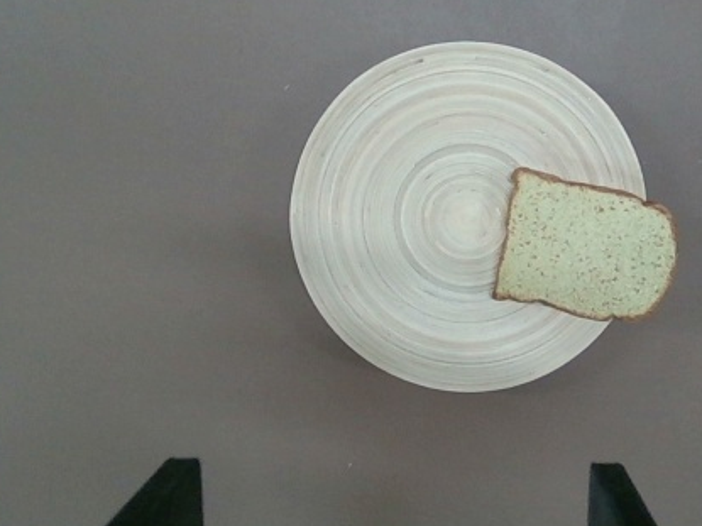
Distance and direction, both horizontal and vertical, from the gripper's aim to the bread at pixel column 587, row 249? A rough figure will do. right 13 cm and up 1 cm
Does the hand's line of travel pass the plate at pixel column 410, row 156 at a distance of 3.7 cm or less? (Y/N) N
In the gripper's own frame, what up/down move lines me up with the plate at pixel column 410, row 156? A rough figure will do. up 9 cm
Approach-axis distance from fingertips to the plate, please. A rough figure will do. 41 cm
